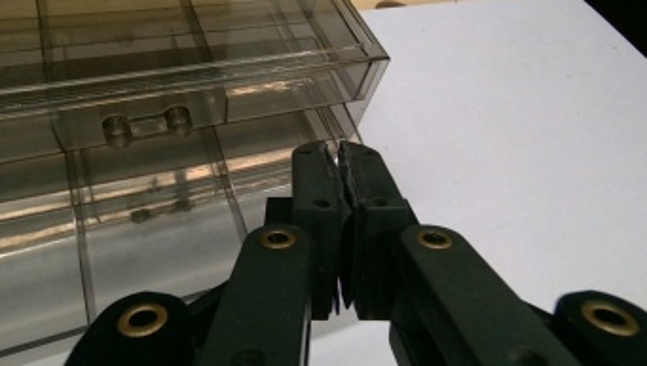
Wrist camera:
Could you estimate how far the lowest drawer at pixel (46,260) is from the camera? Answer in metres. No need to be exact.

0.21 m

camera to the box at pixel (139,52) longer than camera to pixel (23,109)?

Yes

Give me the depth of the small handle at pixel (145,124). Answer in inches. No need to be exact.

7 in

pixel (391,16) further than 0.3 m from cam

Yes

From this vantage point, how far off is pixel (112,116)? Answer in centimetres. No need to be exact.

16 cm

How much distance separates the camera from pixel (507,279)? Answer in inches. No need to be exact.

11 in

